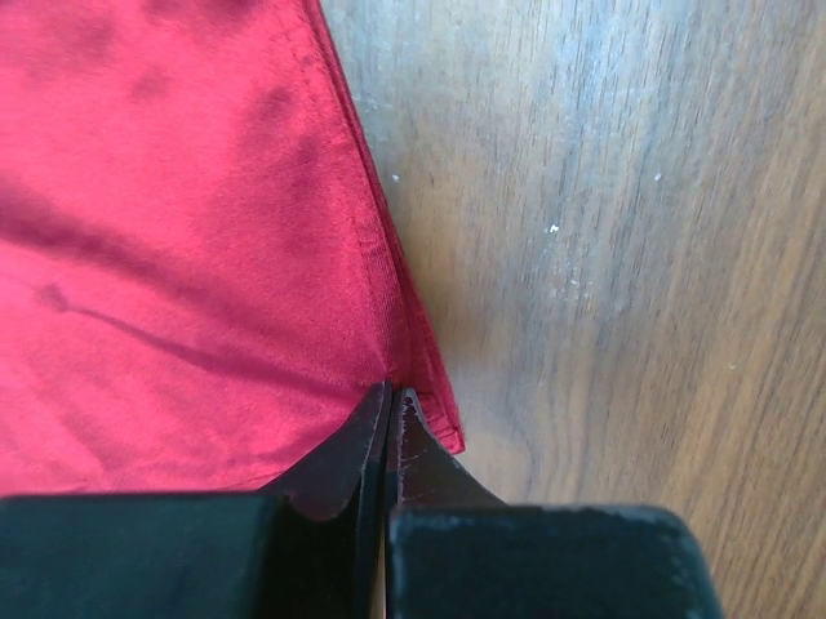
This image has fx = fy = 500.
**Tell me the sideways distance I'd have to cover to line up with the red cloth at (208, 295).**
Left: 5.6 centimetres.

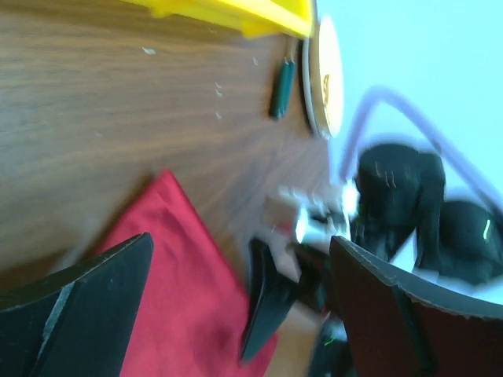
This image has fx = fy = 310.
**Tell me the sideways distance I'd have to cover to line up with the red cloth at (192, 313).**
Left: 3.8 centimetres.

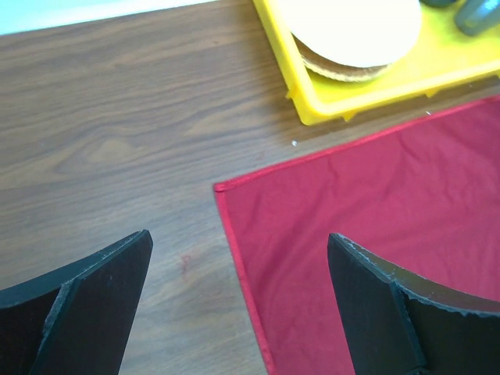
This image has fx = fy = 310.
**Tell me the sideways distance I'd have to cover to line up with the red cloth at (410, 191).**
Right: 19.6 centimetres.

